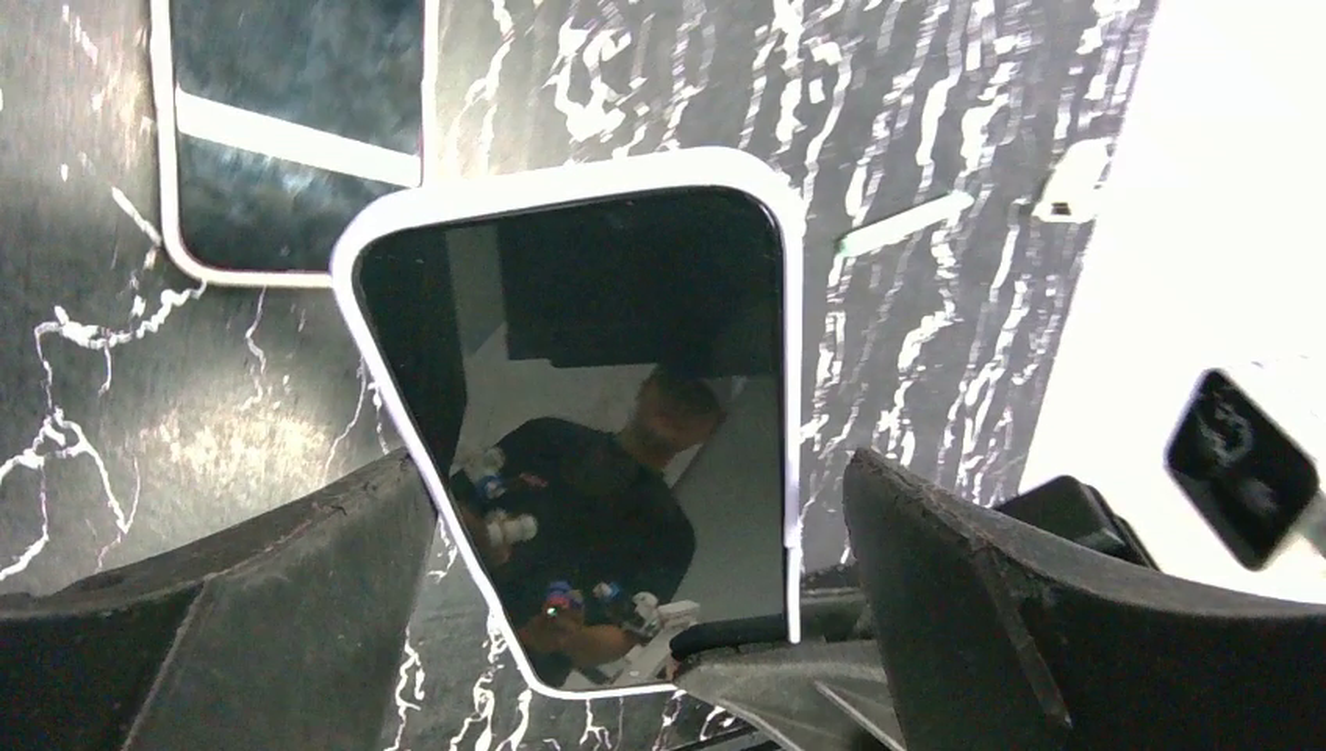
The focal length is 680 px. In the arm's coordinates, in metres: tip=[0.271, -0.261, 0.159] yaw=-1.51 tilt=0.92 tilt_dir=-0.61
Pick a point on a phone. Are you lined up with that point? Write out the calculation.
Phone: pixel (579, 423)
Where the gripper would land if it went straight down: (640, 462)
Gap right in the picture: about -0.022 m
Gap up in the picture: about 0.014 m
Picture right, in the arm's axes = (cos(yaw), sin(yaw)) = (cos(-1.51), sin(-1.51)) = (0.061, -0.998)
Picture up, in the arm's axes = (-sin(yaw), cos(yaw)) = (0.998, 0.061)
Move = gap right * picture right + gap up * picture up = -0.022 * (0.061, -0.998) + 0.014 * (0.998, 0.061) = (0.013, 0.023) m
Target = tip + move = (0.271, -0.261) + (0.013, 0.023) = (0.284, -0.238) m
Distance to move = sqrt(0.013^2 + 0.023^2) = 0.026 m
Lined up (within 0.02 m)? 0.026 >= 0.02, so no
